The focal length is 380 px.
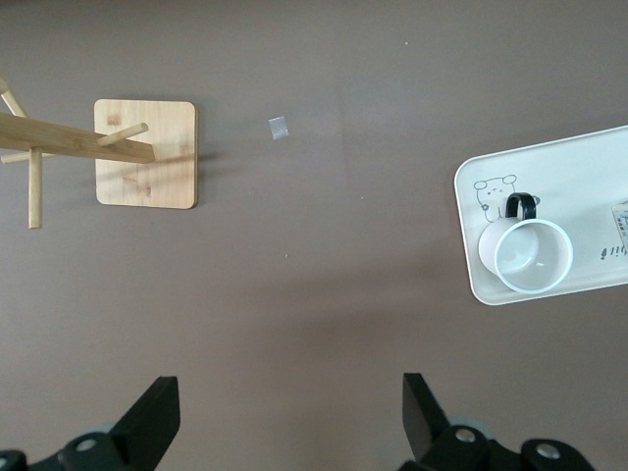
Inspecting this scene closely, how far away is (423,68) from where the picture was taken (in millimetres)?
540

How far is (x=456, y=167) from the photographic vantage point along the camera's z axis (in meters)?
0.553

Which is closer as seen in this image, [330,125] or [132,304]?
[330,125]

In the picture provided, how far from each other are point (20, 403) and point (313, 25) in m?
0.809

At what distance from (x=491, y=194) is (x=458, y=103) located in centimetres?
14.0

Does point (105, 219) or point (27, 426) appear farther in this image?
point (27, 426)

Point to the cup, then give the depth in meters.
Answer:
(525, 257), 0.559 meters

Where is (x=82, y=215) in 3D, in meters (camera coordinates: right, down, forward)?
(-0.383, -0.040, 0.618)

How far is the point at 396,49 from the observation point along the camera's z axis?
54.0 cm

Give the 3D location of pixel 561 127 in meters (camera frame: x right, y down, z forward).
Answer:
(0.346, -0.159, 0.533)

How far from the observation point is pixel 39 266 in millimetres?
636

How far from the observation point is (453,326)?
583mm

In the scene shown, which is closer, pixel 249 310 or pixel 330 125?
pixel 330 125

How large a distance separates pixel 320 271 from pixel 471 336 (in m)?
0.253

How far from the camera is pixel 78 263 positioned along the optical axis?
629mm

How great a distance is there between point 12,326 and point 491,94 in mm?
863

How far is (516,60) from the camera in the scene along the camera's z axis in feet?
1.729

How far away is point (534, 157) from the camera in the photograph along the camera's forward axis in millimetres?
541

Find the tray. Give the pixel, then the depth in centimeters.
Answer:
[578,167], 53.7 centimeters
